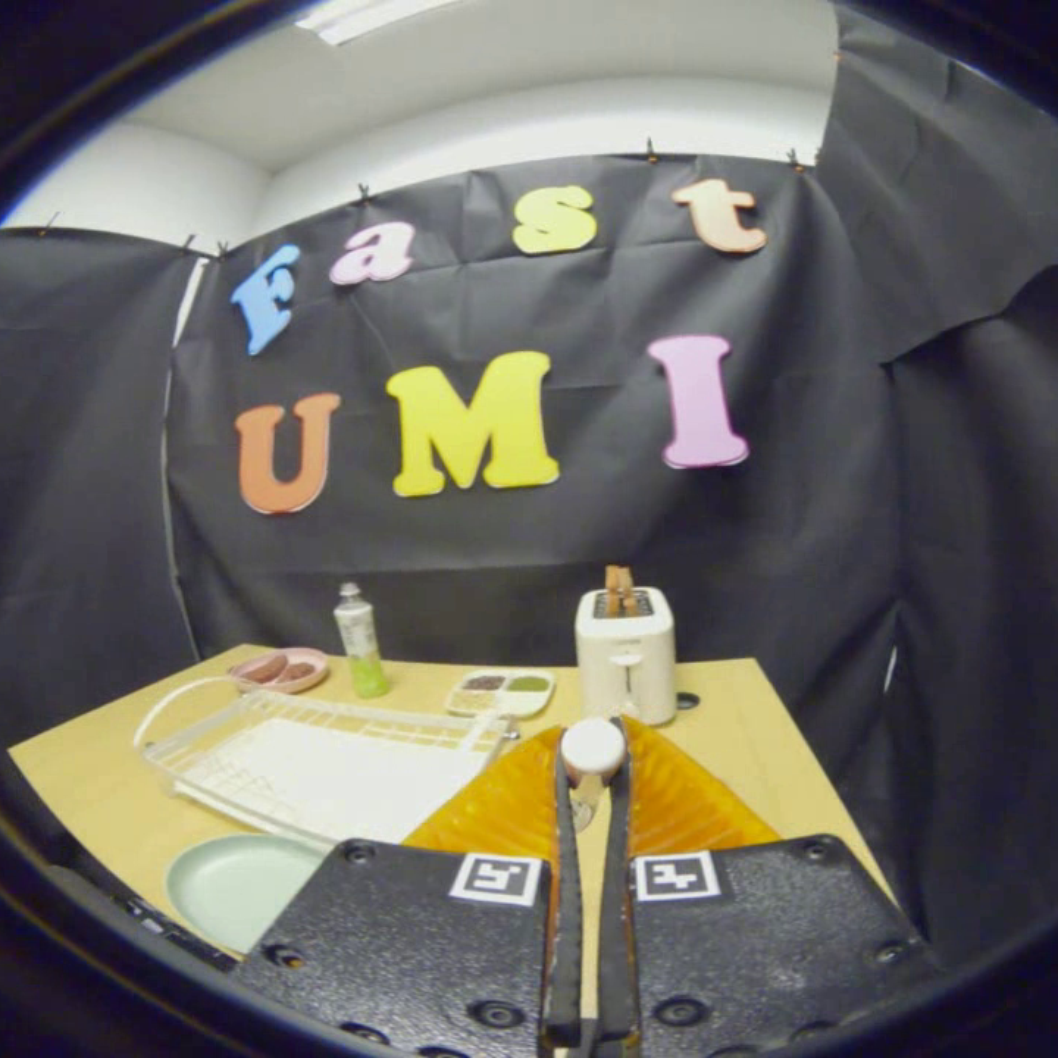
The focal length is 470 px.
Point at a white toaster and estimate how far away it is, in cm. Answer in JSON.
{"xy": [622, 644], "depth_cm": 56.6}
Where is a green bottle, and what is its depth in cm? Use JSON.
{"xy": [354, 612], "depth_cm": 67.7}
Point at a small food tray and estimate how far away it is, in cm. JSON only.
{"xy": [498, 692], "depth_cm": 70.1}
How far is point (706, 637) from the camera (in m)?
0.94
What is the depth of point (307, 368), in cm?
88.0
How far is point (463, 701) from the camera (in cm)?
66.8
